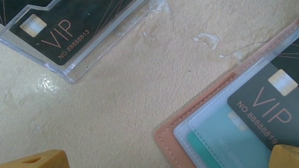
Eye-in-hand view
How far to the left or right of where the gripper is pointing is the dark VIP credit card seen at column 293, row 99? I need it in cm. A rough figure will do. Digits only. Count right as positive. 6
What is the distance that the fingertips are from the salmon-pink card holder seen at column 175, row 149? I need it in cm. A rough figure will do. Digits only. 2
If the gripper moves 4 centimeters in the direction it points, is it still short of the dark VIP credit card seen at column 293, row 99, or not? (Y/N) N
